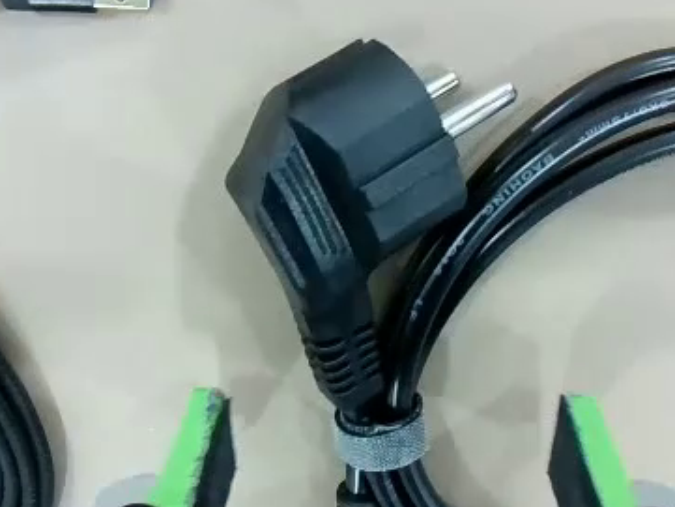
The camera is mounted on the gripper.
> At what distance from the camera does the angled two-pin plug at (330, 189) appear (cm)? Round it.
~11 centimetres
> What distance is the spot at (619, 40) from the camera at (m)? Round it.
~0.13 metres
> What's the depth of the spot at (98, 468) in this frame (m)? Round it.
~0.17 metres
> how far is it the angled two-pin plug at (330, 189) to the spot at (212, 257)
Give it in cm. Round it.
~5 centimetres
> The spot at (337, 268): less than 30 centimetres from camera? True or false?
true
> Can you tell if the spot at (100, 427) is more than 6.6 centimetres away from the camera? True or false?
true
